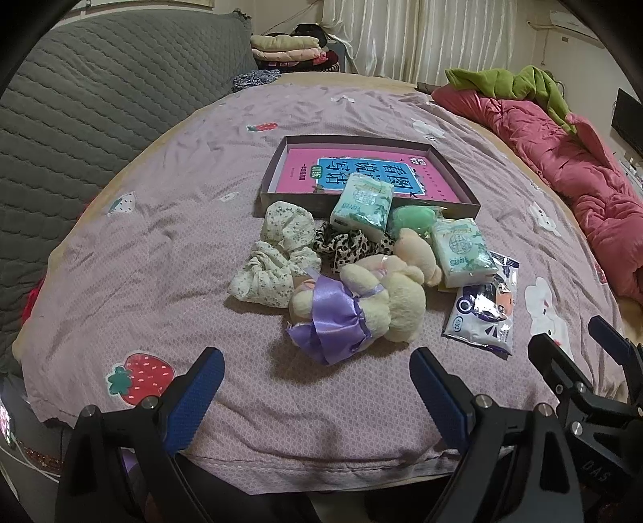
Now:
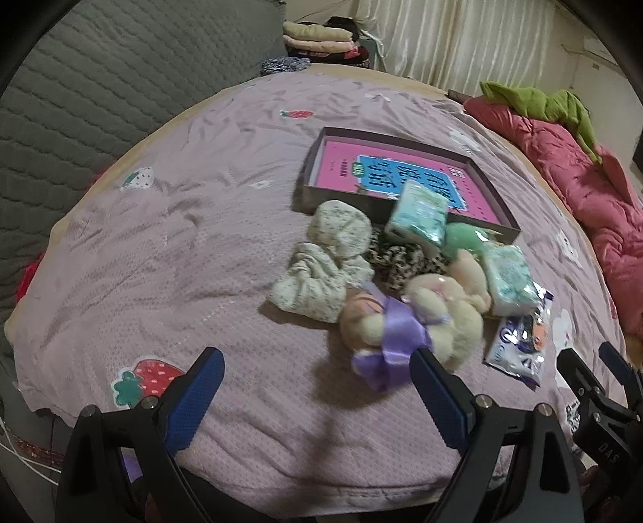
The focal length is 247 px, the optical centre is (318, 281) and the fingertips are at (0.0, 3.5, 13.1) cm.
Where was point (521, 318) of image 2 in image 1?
[480, 287]
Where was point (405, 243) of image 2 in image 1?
[349, 231]
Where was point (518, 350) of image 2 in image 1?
[479, 319]
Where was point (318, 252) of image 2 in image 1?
[267, 248]
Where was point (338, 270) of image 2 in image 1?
[287, 261]
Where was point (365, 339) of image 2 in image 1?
[298, 313]
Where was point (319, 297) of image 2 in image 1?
[268, 285]
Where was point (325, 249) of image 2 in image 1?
[275, 244]
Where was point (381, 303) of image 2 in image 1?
[316, 283]
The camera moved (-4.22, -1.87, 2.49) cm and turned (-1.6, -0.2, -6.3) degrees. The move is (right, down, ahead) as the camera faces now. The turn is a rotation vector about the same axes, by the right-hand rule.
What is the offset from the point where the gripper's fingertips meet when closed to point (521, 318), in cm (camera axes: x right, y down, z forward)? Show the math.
In image 1: (480, 287)
Lens distortion: too large to triangulate
Estimated depth ≈ 18.4 cm
Right of the camera ≈ 20.3 cm
Down from the camera ≈ 3.7 cm
Offset = (right, down, depth) - fingertips = (20.3, 3.7, 18.4) - (0.0, 3.5, 13.1) = (20.3, 0.2, 5.3) cm
Between the fingers? no
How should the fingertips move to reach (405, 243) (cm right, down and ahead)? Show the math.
In image 1: (349, 231)
Lens distortion: too large to triangulate
Estimated depth ≈ 21.5 cm
Right of the camera ≈ 8.0 cm
Down from the camera ≈ -3.4 cm
Offset = (right, down, depth) - fingertips = (8.0, -3.4, 21.5) - (0.0, 3.5, 13.1) = (8.0, -6.9, 8.4) cm
Between the fingers? no
